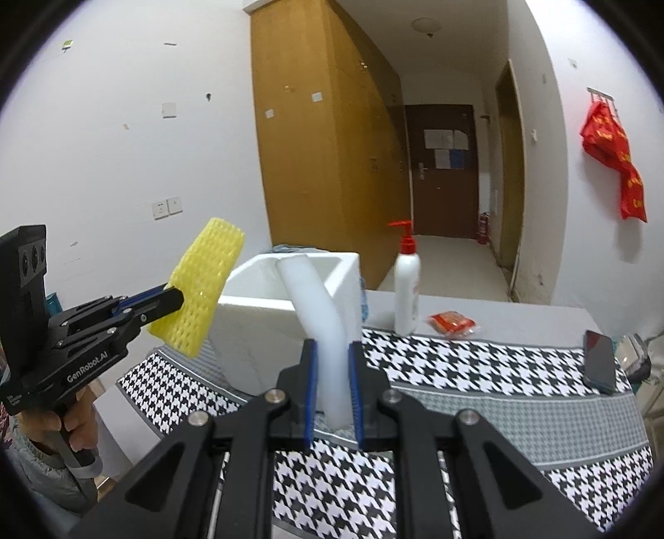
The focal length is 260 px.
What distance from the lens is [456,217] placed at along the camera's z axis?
336.0cm

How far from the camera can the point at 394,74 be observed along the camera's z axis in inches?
97.67

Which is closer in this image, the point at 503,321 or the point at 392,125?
the point at 503,321

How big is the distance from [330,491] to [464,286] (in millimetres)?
2260

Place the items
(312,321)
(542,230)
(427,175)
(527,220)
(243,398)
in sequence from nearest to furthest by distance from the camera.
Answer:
(312,321) → (243,398) → (542,230) → (527,220) → (427,175)

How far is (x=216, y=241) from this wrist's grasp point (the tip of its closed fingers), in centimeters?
12.3

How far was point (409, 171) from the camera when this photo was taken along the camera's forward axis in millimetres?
3385

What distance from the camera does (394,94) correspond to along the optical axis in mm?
2475

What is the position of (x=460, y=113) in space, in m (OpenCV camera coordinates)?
(1.796, -2.378, 2.664)

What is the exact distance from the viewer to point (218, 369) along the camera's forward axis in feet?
1.290

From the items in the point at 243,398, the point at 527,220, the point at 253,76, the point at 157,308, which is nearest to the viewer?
the point at 157,308

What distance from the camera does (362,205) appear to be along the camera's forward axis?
1.759 m

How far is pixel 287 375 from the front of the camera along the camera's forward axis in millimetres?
91

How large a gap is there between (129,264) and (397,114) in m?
3.201

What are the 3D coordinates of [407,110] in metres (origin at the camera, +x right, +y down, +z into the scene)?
(1.097, -2.511, 2.975)

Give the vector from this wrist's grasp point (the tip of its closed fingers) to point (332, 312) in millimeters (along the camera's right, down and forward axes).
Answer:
(-1, -21, 4)

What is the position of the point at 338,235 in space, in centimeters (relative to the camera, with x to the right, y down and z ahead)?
(3.7, -28.5, 154.6)

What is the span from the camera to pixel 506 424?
0.740 ft

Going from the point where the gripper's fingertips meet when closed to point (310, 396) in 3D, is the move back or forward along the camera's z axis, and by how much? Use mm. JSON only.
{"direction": "back", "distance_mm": 49}

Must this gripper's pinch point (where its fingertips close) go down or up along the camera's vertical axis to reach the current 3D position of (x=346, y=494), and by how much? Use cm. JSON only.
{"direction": "down", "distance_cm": 18.0}

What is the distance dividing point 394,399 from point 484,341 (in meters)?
0.390

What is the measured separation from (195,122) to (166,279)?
0.857 metres

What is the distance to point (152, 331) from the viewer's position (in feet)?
0.548

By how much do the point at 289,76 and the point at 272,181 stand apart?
74.5cm

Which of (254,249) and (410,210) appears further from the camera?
(410,210)

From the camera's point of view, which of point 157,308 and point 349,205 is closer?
point 157,308

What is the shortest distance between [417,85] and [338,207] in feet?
9.776
